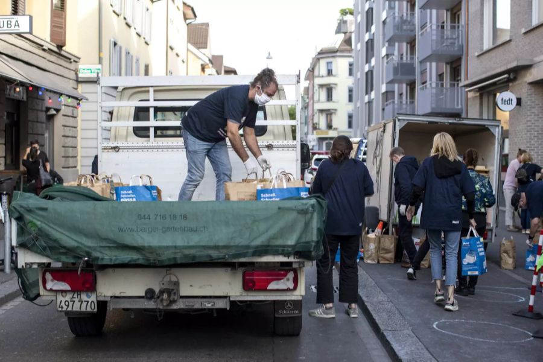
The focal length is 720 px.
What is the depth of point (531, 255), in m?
9.375
